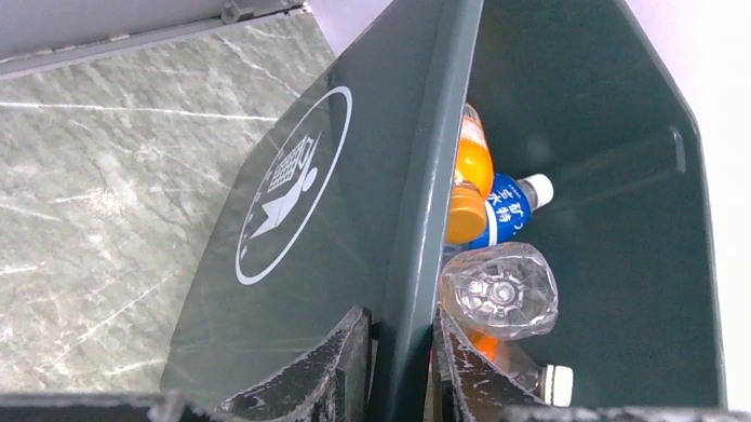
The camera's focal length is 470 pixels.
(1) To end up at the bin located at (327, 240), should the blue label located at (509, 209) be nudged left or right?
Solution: left
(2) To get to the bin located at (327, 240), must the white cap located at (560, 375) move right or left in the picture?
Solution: left
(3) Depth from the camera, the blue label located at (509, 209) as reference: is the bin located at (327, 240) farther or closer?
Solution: closer
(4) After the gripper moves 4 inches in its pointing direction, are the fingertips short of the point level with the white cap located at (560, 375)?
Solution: no
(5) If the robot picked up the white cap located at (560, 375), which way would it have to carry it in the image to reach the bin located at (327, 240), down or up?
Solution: up
